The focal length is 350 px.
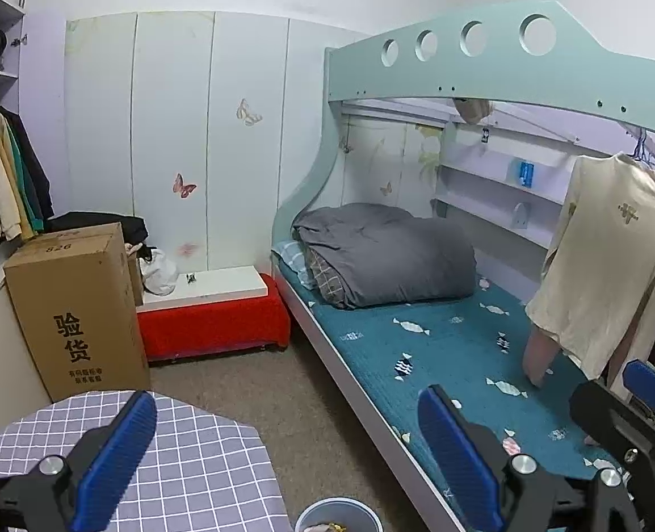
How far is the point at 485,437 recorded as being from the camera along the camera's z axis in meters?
0.082

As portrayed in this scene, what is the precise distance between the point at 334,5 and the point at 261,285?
65.64 inches

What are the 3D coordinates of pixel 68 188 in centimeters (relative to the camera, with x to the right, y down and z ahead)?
(-126.7, -42.4, 136.2)

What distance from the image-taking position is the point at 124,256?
4.120 feet

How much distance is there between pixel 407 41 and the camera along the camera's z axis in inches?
42.78

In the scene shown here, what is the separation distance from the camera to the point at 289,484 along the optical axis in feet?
3.697

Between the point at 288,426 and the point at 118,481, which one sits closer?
the point at 118,481

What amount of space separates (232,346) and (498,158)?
184.3cm

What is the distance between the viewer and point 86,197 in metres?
1.457

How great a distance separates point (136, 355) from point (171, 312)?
12.52 inches

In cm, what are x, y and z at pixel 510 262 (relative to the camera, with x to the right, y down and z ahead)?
(108.3, -4.3, 186.1)

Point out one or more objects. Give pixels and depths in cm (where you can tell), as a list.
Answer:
- table [181, 512]: 38.4 cm
- floor [311, 417]: 146.6 cm
- cardboard box [78, 308]: 100.1 cm
- cream shirt [617, 263]

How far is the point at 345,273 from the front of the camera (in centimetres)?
150.0

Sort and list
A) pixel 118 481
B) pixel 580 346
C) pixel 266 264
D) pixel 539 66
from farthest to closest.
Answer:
pixel 266 264 → pixel 580 346 → pixel 539 66 → pixel 118 481

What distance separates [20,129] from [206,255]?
4.074ft

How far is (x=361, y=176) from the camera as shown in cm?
207.1

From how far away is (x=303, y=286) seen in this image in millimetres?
1721

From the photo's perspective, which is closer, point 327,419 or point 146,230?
point 327,419
